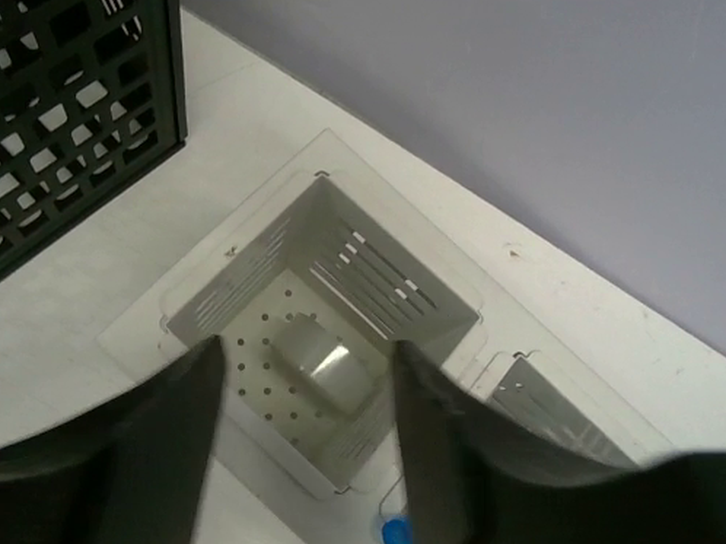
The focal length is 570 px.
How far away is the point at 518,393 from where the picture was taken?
0.686 ft

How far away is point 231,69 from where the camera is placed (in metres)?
0.352

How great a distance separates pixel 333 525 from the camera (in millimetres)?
164

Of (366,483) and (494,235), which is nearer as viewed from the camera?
(366,483)

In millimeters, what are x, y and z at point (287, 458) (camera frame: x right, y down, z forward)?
(-22, 55, 167)

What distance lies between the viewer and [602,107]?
0.932 ft

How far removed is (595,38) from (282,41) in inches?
7.43

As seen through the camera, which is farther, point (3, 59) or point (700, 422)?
point (700, 422)

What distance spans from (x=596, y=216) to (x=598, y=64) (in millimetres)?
106

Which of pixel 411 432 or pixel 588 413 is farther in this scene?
pixel 588 413

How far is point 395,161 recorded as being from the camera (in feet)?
1.190

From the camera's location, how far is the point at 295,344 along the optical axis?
29.0cm

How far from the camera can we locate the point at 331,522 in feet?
0.540

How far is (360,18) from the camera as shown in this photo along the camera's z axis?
0.312 m

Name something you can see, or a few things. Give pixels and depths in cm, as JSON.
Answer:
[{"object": "white perforated holder", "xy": [331, 296], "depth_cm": 28.1}]

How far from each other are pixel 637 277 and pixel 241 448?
299 mm

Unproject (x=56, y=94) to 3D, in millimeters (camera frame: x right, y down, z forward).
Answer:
(-117, -68, 211)

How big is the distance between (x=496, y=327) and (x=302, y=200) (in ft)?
0.259
